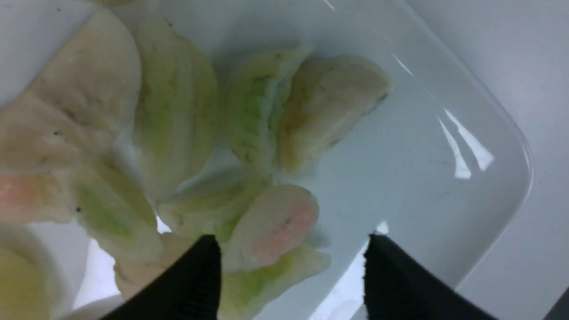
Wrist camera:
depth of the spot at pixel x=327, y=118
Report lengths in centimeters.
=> Depth: 14.9 centimeters.
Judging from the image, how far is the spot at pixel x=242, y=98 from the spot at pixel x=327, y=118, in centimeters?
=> Close to 3.2 centimeters.
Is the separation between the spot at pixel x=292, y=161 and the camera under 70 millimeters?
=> no
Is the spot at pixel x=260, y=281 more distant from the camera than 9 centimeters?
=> yes
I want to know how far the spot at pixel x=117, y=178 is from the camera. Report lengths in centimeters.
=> That's 14.2 centimeters.
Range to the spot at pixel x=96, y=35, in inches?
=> The depth is 5.0 inches.
